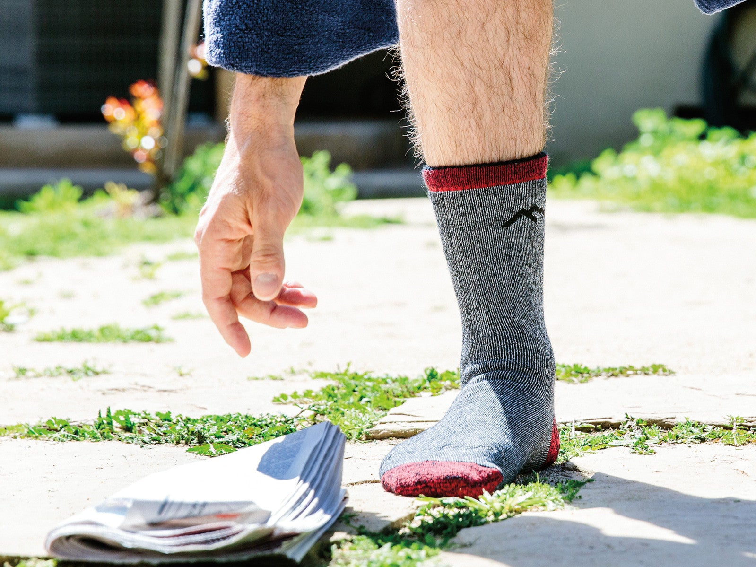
> I want to know how far the folded newspaper is from the camera.
(A) 1.0 ft (B) 2.0 ft (C) 4.2 ft
C
